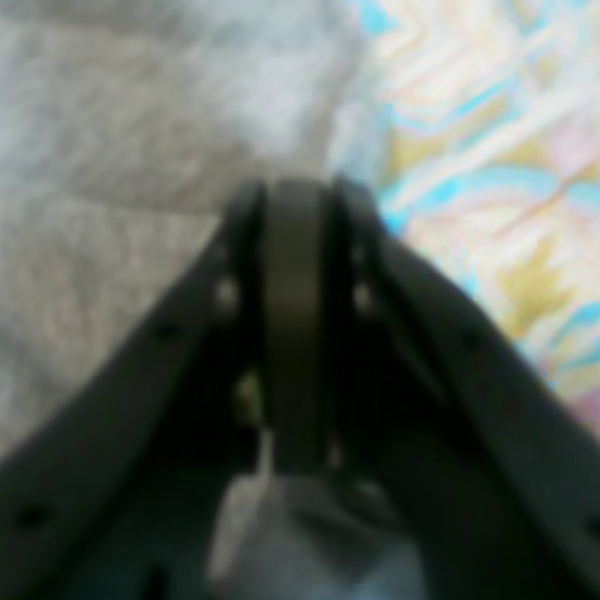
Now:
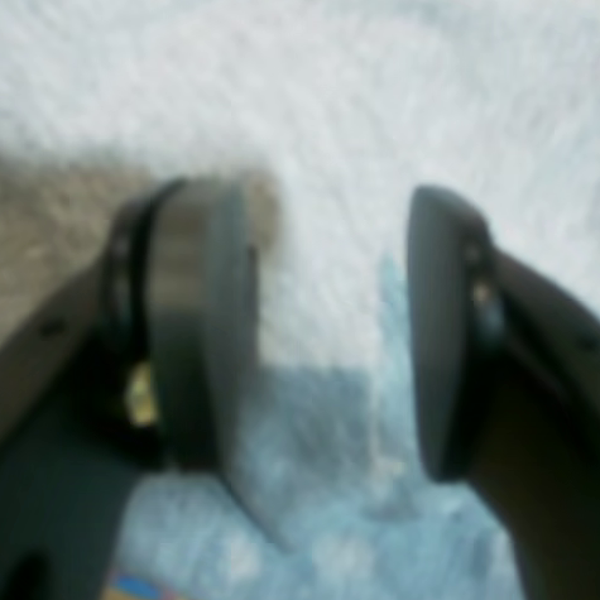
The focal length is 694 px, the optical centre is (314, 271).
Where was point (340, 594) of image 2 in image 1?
out of view
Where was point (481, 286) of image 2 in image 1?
on the gripper
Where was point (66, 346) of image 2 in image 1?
on the gripper
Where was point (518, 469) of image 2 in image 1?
on the gripper
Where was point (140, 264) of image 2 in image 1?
on the gripper
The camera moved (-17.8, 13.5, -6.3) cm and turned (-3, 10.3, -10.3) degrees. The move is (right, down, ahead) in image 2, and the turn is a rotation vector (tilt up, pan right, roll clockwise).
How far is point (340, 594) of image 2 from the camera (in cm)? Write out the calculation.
Match in image 1: out of view, so can't triangulate
Depth by eye ≈ 19.8 cm
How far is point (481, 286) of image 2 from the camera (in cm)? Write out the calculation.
Match in image 1: it moves with the camera, so can't triangulate
Depth by eye ≈ 8.7 cm
